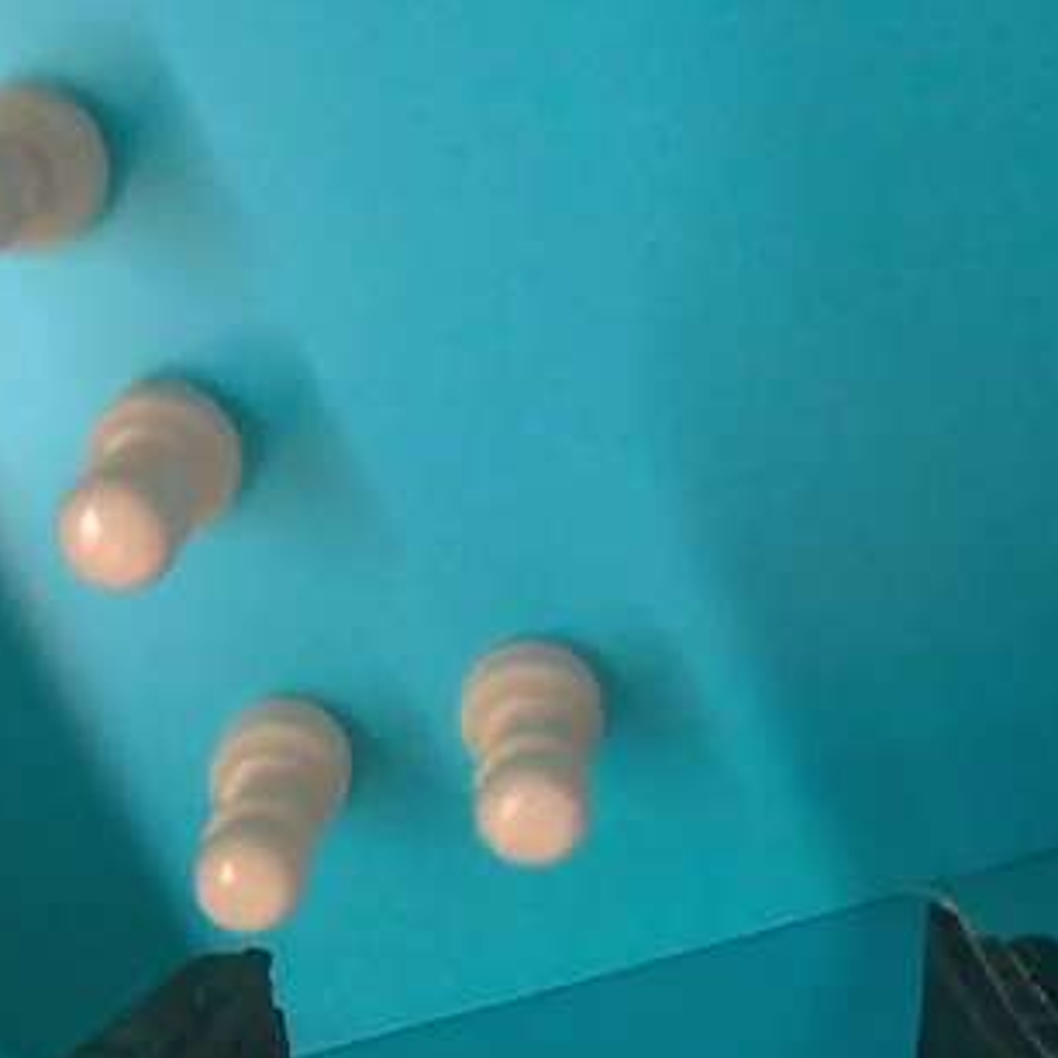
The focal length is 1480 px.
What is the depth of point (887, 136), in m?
0.150
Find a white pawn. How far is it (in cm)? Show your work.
Pixel: (532, 687)
Endpoints: (470, 753), (594, 753)
Size in the image = 594 - 470 = 124 px
Actual size: about 1.4 cm
Depth = focal length * actual size / size in the image = 1480 * 1.4 / 124 = 16.7 cm
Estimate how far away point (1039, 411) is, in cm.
16.2
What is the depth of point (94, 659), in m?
0.166
